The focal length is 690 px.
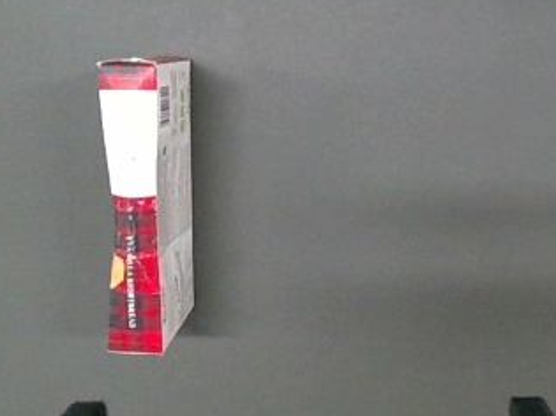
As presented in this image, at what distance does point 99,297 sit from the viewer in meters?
0.59

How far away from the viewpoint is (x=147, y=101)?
445 mm

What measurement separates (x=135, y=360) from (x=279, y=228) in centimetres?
17.3

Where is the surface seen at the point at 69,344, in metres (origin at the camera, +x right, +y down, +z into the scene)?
(-0.173, 0.114, 0.599)

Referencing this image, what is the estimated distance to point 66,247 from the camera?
58.0 centimetres

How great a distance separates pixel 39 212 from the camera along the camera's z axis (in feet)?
1.89

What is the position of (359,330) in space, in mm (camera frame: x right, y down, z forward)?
(69, 102, 571)

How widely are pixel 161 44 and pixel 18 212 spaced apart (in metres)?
0.18

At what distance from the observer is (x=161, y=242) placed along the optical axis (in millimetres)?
481

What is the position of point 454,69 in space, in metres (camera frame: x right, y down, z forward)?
(0.136, -0.107, 0.514)

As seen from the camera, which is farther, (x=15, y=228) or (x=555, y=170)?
(x=15, y=228)

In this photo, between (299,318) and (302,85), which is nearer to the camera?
(302,85)

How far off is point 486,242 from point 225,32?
0.869ft

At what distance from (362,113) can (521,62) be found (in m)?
0.13

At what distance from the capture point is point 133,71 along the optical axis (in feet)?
1.46

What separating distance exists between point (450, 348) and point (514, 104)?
0.684 ft

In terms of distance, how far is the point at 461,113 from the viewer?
1.710ft

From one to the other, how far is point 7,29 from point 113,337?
0.817 ft

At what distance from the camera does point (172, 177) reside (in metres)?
0.49

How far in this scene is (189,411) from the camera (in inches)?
23.73
